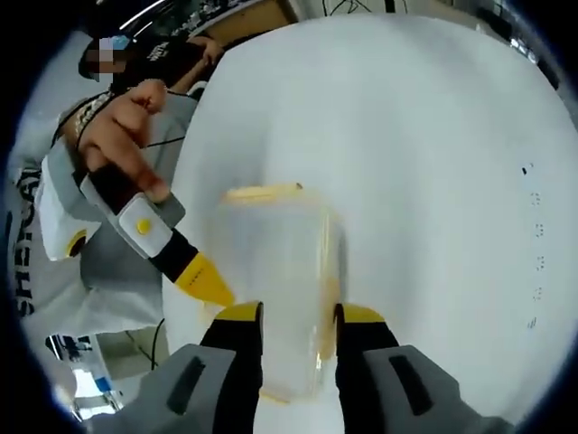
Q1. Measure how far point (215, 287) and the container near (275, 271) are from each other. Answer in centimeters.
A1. Around 10.2 centimeters, point to point.

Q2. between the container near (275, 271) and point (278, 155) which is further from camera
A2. Point (278, 155) is more distant.

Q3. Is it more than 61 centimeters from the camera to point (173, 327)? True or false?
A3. False.

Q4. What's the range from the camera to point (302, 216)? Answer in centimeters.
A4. Point (302, 216) sits about 20.6 centimeters away.

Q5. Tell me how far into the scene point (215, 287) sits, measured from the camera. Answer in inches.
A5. The depth is 4.1 inches.

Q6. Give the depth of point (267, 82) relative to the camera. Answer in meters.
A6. Looks like 0.281 meters.

